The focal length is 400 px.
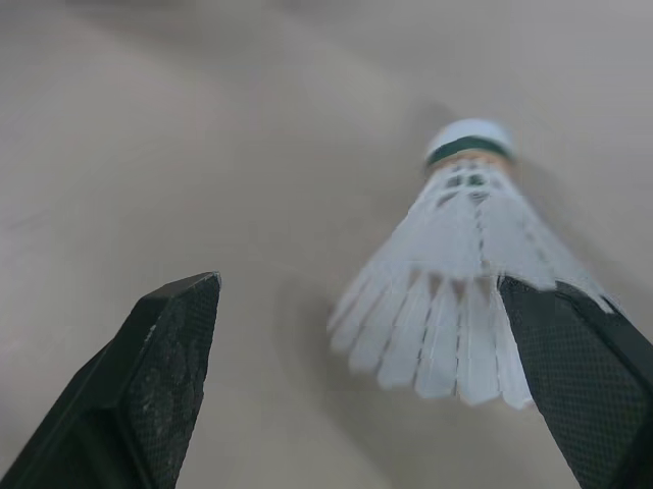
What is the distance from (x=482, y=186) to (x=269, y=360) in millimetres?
81

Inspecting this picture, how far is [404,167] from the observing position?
142 millimetres

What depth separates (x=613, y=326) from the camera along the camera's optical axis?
65 mm

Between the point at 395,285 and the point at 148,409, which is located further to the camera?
the point at 395,285

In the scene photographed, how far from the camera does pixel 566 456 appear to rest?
72mm

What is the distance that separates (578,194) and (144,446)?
144 mm

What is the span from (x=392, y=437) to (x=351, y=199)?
75 mm

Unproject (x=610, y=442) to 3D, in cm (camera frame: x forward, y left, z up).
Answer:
(6.1, -4.4, -3.1)

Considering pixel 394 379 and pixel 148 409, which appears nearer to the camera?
pixel 148 409

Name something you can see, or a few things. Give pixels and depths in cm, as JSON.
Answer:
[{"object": "shuttlecock", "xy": [463, 296], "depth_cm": 11.9}]

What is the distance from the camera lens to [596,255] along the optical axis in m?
0.125

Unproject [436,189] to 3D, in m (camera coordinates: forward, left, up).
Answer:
(0.129, -0.036, 0.018)

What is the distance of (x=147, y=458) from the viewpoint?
6.1cm

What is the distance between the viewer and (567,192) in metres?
0.135

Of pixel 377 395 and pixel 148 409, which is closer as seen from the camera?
pixel 148 409

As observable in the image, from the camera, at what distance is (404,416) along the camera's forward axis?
10.9 cm

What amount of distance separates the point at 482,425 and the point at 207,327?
0.074 meters

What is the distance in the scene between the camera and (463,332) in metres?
0.117
